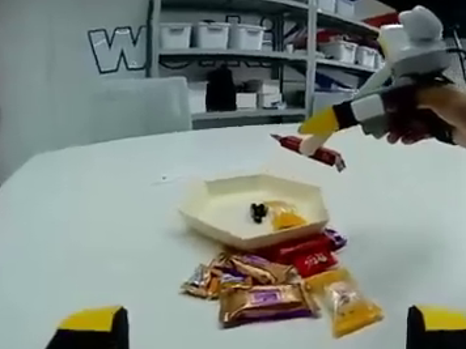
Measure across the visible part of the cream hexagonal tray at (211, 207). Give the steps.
Actual size: about 20.4 cm
Edges: (186, 222), (324, 202)
Size in pixels = sqrt((324 - 186)^2 + (222 - 202)^2) = 139 px
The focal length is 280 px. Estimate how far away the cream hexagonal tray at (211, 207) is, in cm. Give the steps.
Depth = focal length * actual size / size in pixels = 280 * 20.4 / 139 = 41.1 cm
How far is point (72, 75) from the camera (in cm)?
190.8
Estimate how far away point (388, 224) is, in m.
0.398
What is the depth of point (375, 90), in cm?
24.8
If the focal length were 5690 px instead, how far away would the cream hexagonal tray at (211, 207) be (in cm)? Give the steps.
Depth = focal length * actual size / size in pixels = 5690 * 20.4 / 139 = 835.1 cm
